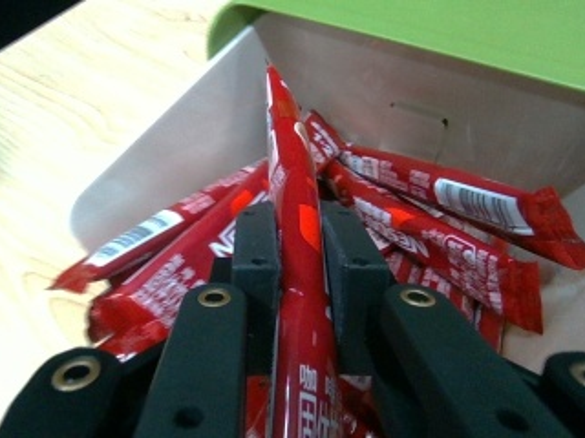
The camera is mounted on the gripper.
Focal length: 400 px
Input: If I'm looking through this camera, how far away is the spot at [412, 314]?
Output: around 68 mm
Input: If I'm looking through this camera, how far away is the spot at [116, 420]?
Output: around 52 mm
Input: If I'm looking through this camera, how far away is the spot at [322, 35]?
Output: around 158 mm
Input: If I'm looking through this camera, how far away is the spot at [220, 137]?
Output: around 168 mm
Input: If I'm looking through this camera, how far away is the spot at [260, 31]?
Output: around 159 mm
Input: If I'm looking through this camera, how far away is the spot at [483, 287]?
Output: around 120 mm
